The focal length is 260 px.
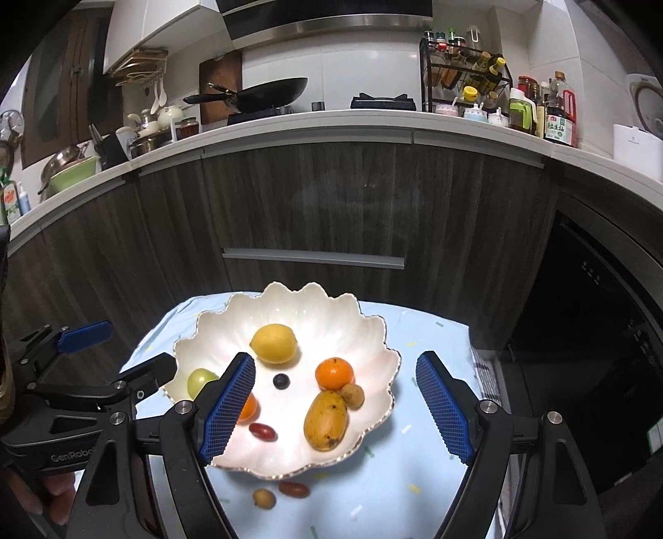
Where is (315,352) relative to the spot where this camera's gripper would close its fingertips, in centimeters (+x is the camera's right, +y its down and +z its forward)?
(-3.0, 5.8, 22.6)

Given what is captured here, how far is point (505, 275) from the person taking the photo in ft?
2.054

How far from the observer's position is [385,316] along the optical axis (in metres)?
0.415

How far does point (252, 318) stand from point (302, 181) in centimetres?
39.5

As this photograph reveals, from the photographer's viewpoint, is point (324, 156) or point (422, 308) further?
point (422, 308)

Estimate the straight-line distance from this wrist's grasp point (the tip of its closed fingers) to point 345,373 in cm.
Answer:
16.9

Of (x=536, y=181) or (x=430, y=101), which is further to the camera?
(x=430, y=101)

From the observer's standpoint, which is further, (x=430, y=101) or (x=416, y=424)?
(x=430, y=101)

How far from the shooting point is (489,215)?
1.801 feet

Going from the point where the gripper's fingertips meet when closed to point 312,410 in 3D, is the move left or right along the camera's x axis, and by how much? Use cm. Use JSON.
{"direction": "left", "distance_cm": 2.5}

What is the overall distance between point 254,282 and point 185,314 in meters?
0.414

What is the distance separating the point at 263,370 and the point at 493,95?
100.9 cm

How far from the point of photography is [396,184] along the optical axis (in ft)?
1.867

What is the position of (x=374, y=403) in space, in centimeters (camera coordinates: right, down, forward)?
(4.2, 12.6, 25.4)

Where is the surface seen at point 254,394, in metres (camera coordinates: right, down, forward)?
(-0.104, 0.140, 0.299)

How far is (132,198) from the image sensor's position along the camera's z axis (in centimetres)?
69.7

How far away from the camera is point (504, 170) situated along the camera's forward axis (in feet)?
1.554

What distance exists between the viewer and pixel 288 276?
0.790 meters

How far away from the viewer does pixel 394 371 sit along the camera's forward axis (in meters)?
0.257

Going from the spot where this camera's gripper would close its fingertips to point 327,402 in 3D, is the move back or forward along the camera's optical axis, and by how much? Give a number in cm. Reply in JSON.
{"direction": "forward", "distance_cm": 12.0}

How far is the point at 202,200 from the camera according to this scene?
0.694 meters

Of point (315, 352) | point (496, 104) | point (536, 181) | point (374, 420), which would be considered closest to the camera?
point (374, 420)

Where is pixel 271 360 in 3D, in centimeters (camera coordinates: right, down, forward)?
(-8.4, 9.8, 31.9)

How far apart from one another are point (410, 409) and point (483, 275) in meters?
0.528

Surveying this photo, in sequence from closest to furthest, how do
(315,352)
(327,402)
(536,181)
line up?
(327,402) → (315,352) → (536,181)

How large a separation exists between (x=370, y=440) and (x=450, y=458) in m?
0.094

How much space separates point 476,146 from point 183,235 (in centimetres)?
93.6
